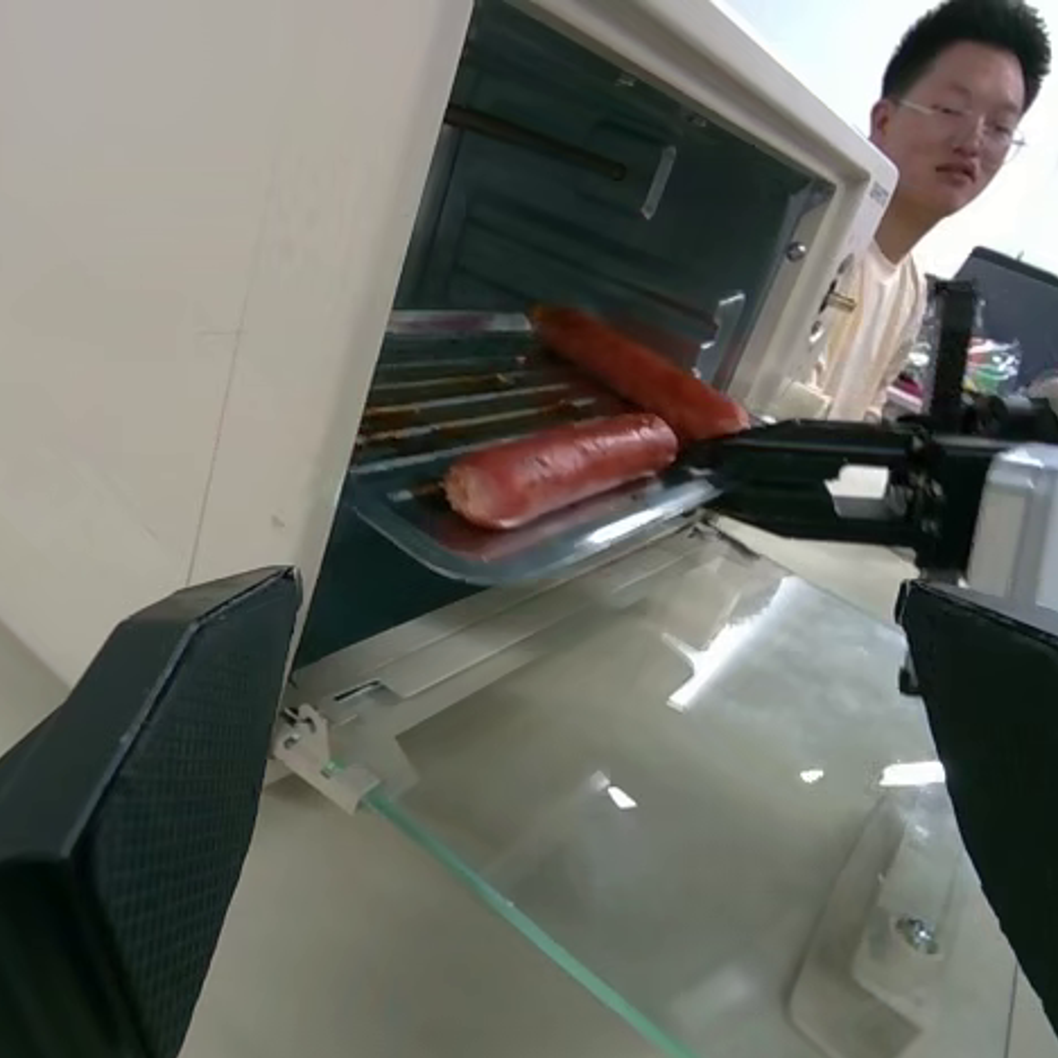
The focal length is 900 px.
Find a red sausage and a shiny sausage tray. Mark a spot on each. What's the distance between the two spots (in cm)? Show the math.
Red sausage: pixel (521, 480), depth ≈ 22.0 cm
Shiny sausage tray: pixel (464, 383), depth ≈ 31.7 cm
Difference in the image plane ≈ 4.7 cm
Depth difference = 31.7 - 22.0 = 9.7 cm
Distance = √(difference in the image plane² + depth difference²) = √(4.7² + 9.7²) = 10.8 cm
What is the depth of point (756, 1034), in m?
0.206
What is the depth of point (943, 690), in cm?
9.3
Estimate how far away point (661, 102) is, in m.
0.217
